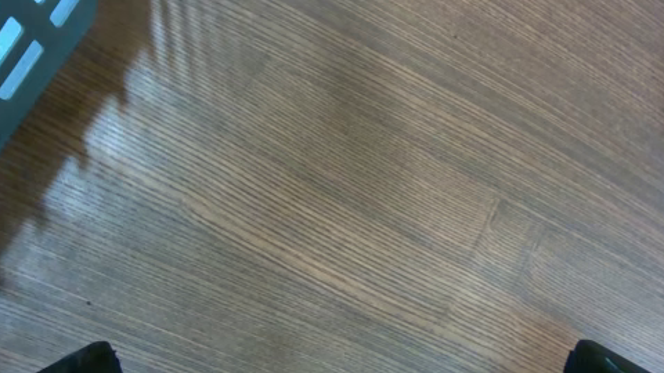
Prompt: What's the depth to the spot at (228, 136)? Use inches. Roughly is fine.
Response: I'd say 10 inches.

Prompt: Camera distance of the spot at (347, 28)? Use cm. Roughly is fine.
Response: Estimated at 27 centimetres.

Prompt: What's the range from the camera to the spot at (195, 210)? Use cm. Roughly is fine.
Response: 24 centimetres, roughly.

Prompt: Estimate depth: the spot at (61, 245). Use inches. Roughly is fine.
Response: 9 inches from the camera.

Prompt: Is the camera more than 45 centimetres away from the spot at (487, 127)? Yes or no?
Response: No

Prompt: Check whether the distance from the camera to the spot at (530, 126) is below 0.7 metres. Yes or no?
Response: Yes

